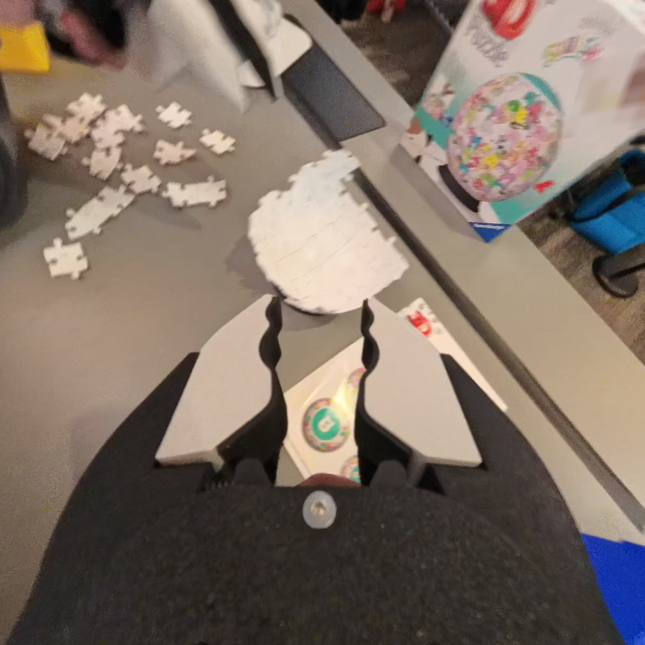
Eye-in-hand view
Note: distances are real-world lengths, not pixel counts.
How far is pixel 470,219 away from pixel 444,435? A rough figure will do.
38 cm.
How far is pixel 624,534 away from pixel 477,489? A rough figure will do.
39 cm.
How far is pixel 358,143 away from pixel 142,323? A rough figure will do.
35 cm.
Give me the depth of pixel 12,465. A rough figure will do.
19 cm.
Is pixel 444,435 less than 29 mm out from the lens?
No.
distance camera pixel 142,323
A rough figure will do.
24 cm.
